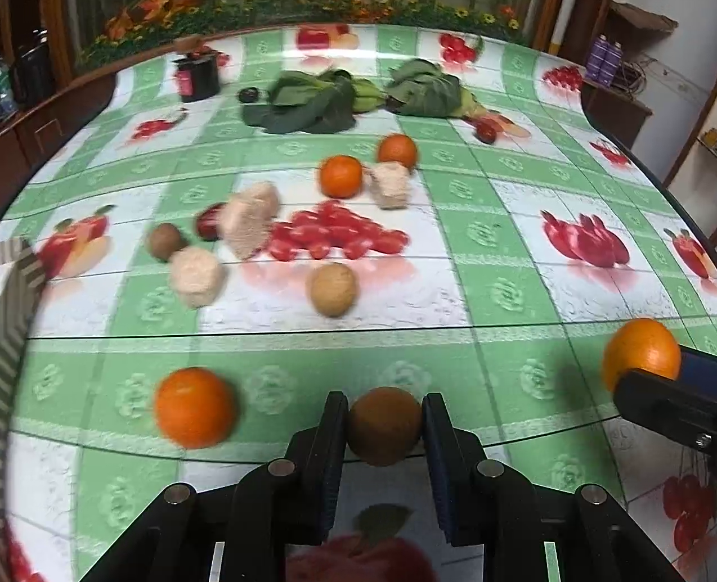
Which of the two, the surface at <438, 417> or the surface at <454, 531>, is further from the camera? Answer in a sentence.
Seen from the camera, of the surface at <438, 417> and the surface at <454, 531> the further one is the surface at <438, 417>.
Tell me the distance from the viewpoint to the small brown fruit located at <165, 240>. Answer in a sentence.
The small brown fruit located at <165, 240> sits 17.5 centimeters from the camera.
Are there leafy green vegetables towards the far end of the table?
Yes, there are.
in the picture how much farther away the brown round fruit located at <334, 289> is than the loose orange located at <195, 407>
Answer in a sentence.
With the loose orange located at <195, 407> set to zero depth, the brown round fruit located at <334, 289> sits at 4.4 centimeters.
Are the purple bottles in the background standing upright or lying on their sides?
The purple bottles are standing upright.
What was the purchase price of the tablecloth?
The price of the tablecloth cannot be determined from the photo.
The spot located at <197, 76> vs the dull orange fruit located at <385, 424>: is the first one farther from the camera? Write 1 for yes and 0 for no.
1
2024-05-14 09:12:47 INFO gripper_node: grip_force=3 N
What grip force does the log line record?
3 N
